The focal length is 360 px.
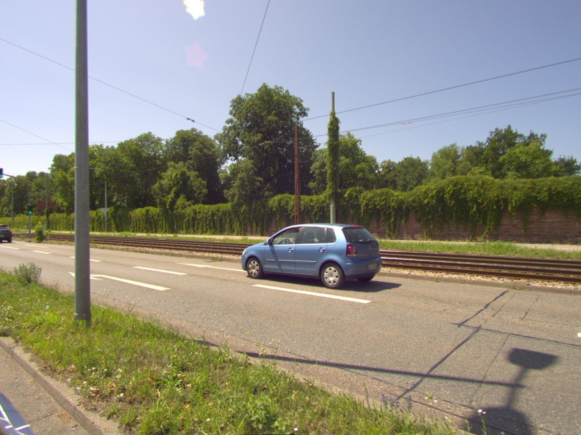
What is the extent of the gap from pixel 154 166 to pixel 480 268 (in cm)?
4847

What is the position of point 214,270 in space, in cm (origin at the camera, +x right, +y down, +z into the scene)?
(-240, 162, 1131)

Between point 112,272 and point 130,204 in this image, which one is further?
point 130,204

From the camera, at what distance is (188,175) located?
45.7m

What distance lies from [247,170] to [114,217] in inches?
1010

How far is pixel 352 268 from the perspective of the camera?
7.71 metres

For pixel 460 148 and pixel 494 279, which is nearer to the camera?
pixel 494 279

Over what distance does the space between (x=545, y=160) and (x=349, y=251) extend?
69.4 ft

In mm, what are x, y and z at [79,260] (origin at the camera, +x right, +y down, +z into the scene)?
(-8604, 1723, 14509)

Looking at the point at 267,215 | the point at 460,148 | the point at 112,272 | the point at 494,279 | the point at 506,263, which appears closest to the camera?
the point at 494,279

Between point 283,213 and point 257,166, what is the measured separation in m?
7.42

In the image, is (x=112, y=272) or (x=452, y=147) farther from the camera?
(x=452, y=147)

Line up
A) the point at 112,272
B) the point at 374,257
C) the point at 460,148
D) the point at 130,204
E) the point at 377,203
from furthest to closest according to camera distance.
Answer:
the point at 460,148
the point at 130,204
the point at 377,203
the point at 112,272
the point at 374,257

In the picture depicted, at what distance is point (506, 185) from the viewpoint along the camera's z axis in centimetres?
1974

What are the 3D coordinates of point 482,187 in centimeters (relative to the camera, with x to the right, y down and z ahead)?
(1059, -160, 2038)

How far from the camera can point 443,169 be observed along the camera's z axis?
64.6 m

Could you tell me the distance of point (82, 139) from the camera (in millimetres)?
4532

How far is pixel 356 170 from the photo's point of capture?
2909 cm

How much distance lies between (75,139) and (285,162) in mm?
30831

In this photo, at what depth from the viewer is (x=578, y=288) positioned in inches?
293

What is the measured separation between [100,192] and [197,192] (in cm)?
2627

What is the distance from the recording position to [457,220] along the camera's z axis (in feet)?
69.7

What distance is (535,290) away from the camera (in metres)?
7.72
